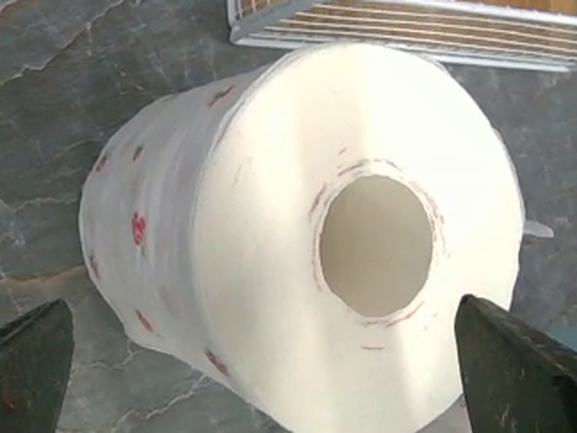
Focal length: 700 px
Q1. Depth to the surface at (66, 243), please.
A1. 26.2 cm

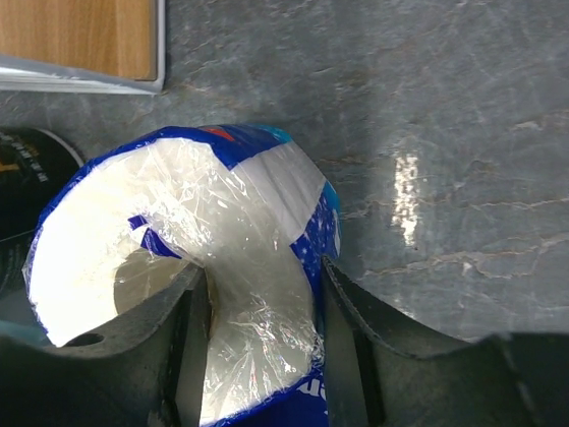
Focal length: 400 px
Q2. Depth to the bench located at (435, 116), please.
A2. 20.9 cm

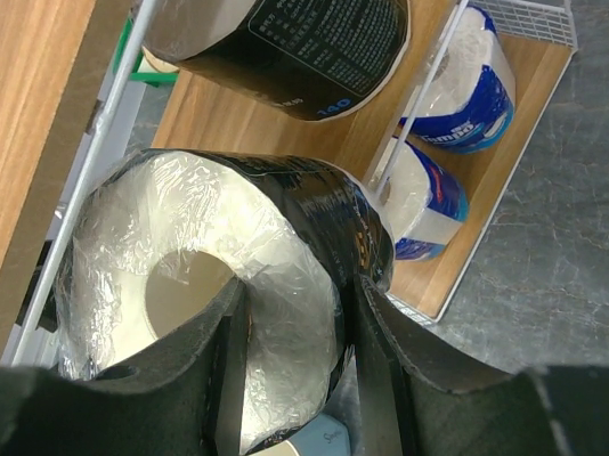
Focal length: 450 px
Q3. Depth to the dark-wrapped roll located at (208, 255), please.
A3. 13.5 cm

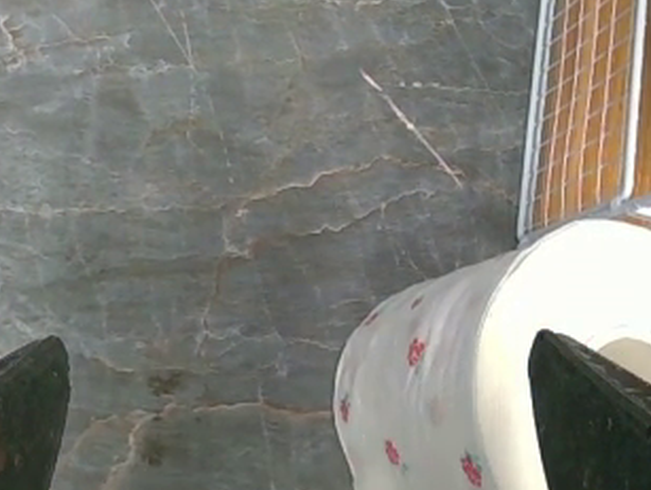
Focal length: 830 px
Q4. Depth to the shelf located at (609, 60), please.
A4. 34.3 cm

